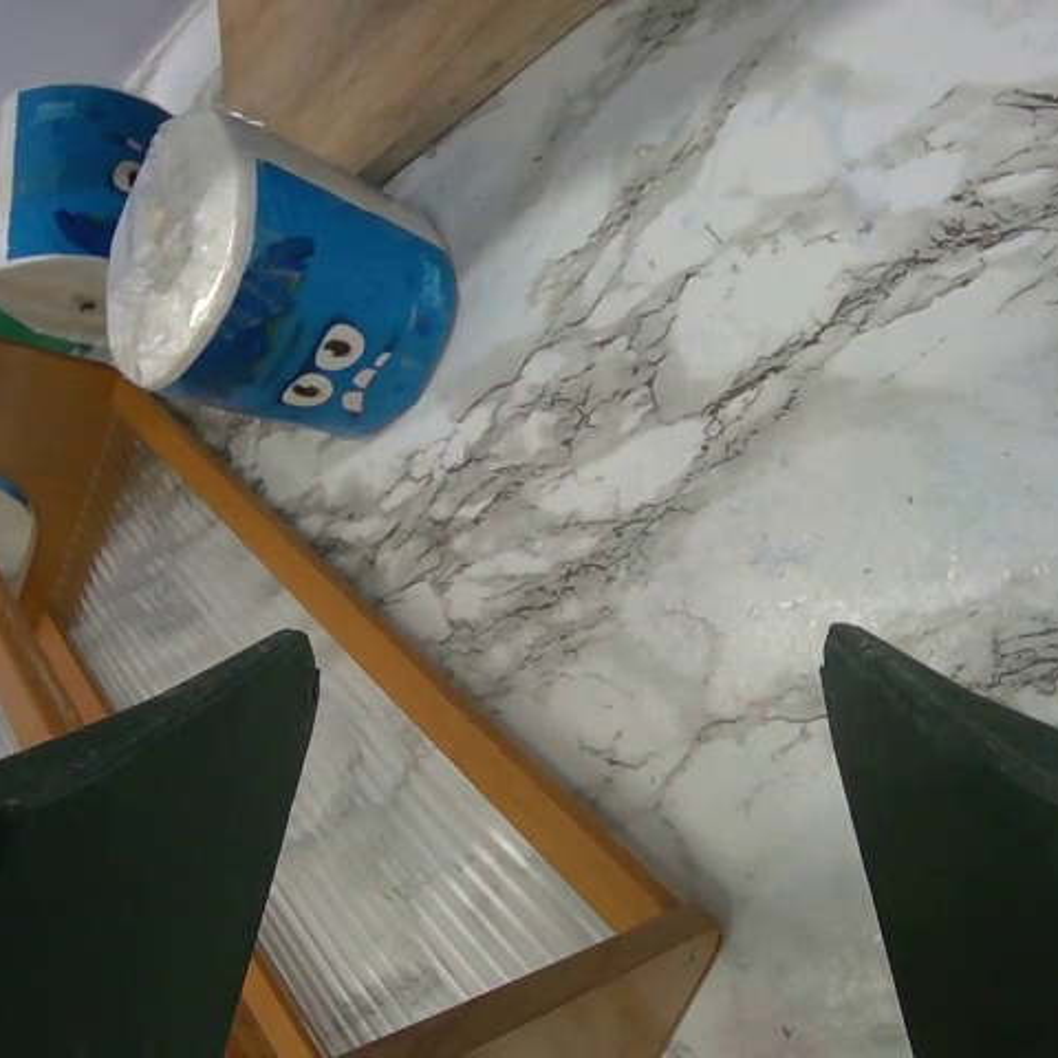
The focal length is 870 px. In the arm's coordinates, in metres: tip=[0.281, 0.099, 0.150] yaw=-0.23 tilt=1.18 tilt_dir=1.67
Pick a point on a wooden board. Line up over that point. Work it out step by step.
Wooden board: at (362, 82)
Where the gripper would land: (867, 666)
Error right in the picture: about -0.223 m
Error up in the picture: about 0.291 m
Picture right, in the arm's axes = (cos(yaw), sin(yaw)) = (cos(-0.23), sin(-0.23)) = (0.974, -0.228)
Picture up, in the arm's axes = (-sin(yaw), cos(yaw)) = (0.228, 0.974)
Move = error right * picture right + error up * picture up = -0.223 * (0.974, -0.228) + 0.291 * (0.228, 0.974) = (-0.151, 0.334) m
New position = tip + move = (0.281, 0.099) + (-0.151, 0.334) = (0.130, 0.433) m
Length of the move = sqrt((-0.151)^2 + 0.334^2) = 0.367 m
Lined up to begin with (within 0.02 m)? 0.367 >= 0.02, so no
